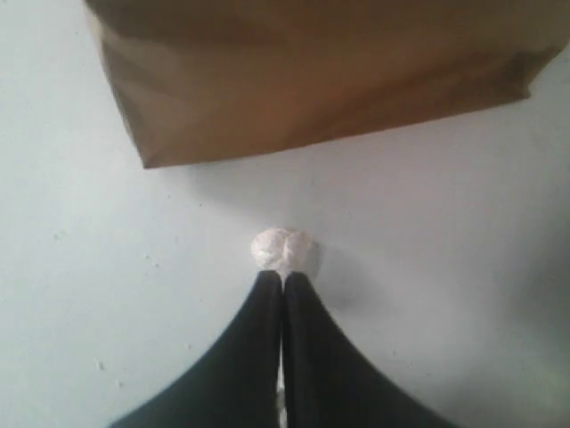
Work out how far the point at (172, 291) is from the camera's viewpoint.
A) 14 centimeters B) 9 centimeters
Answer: A
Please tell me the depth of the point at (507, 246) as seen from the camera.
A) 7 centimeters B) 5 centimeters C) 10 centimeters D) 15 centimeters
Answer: D
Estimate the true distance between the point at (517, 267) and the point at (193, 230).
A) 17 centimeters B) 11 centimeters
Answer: B
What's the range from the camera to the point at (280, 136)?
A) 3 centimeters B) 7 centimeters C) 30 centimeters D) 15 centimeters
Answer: D
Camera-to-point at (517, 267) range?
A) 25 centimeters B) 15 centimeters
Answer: B
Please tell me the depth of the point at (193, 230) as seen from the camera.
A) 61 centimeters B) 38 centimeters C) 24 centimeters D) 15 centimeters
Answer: D
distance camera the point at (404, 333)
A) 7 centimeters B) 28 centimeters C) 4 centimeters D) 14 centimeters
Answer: D
